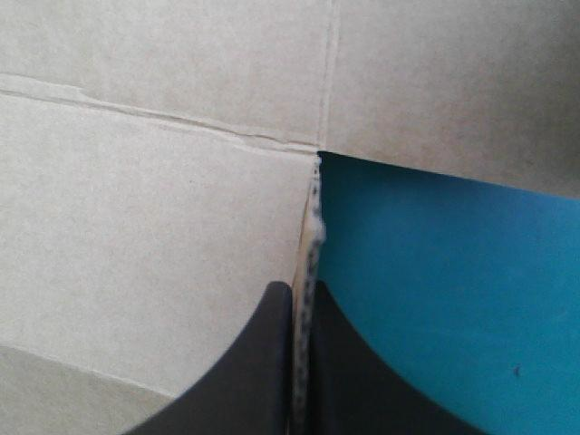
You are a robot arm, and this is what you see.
From this vantage point, how far off is the spot at (x=134, y=281) (meters)? A rough figure will do. Format: JSON
Answer:
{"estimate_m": 0.20}
Which one is more in the foreground, the spot at (x=178, y=54) or the spot at (x=23, y=258)? Format: JSON
Answer:
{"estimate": "spot at (x=178, y=54)"}
Could you work out the distance between the spot at (x=410, y=139) and the spot at (x=178, y=54) (meters)? A rough figure will do. Format: JSON
Answer:
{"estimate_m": 0.09}
How far back from the lens is the spot at (x=186, y=153) (meters)? A rough figure will do. Format: JSON
Answer:
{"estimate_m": 0.18}
Depth reading at the spot at (x=362, y=82) (meters)? A rough figure will do. Format: JSON
Answer:
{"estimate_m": 0.16}
